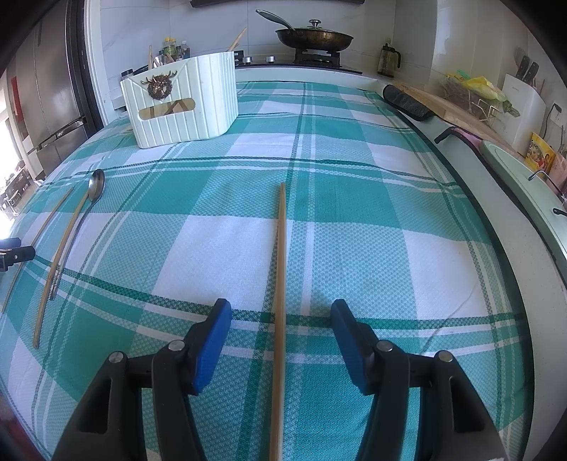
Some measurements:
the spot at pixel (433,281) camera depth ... 0.129 m
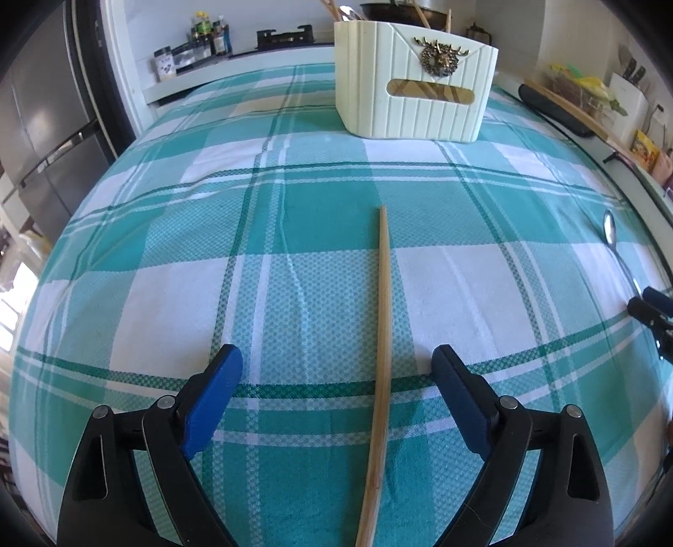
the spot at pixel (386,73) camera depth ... 0.173 m
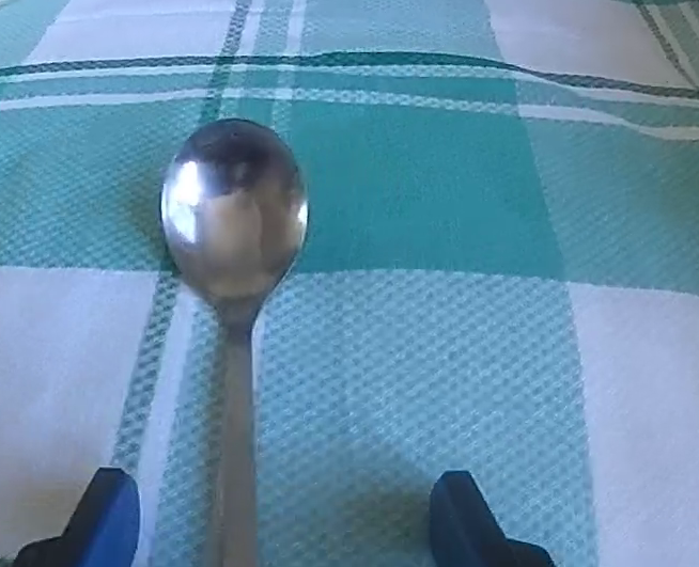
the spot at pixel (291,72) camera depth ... 0.212 m
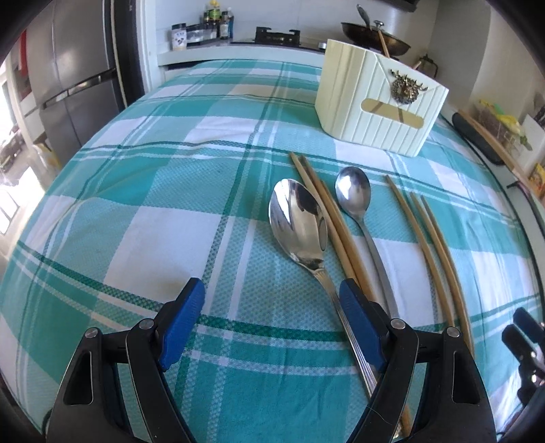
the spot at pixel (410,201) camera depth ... 0.189 m
